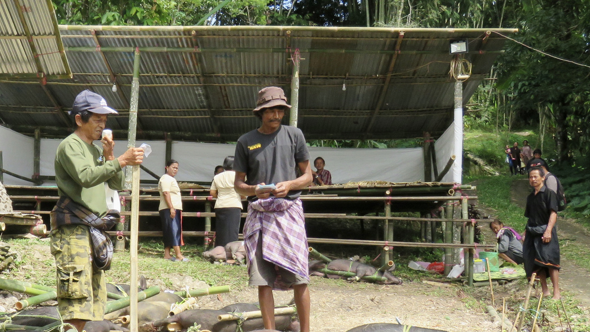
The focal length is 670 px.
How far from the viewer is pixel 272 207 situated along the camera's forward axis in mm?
4721

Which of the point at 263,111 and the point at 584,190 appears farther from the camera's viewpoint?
the point at 584,190

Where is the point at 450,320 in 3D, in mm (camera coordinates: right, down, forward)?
(1546, 1549, 6866)

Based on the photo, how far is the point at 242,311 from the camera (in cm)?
536

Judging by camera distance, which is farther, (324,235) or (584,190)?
(584,190)

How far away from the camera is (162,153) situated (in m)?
13.8

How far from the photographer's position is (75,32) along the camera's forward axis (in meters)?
10.5

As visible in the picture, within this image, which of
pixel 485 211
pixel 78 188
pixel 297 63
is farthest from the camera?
pixel 485 211

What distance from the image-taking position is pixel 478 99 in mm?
26169

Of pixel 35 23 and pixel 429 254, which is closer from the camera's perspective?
pixel 35 23

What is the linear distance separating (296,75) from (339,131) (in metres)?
3.39

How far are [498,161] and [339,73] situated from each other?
544 inches

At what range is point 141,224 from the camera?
1279cm

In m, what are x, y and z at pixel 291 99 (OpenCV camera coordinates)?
(-0.08, -1.06, 10.81)

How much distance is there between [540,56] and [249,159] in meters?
13.8

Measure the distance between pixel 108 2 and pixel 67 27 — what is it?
297 centimetres

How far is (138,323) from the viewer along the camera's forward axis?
5529 millimetres

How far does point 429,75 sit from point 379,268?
12.1 ft

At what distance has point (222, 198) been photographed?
1012 cm

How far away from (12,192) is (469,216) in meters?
8.27

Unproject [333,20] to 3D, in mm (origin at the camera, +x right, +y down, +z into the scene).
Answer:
(1198, -4740, 22221)

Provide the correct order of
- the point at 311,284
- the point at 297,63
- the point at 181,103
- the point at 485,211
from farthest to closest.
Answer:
the point at 485,211, the point at 181,103, the point at 297,63, the point at 311,284

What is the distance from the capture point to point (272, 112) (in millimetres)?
4775
